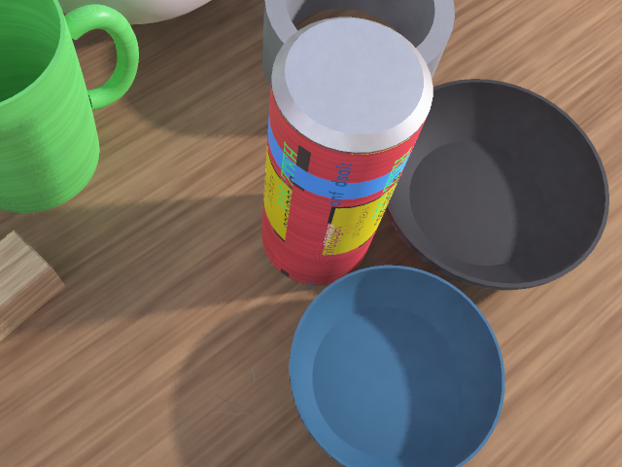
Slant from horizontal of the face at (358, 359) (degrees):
0
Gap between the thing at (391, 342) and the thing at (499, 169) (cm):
0.4
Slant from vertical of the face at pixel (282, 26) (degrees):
90
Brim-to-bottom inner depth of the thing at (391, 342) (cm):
2.4
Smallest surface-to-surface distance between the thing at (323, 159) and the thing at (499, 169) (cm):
0.4
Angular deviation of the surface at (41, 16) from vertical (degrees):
1
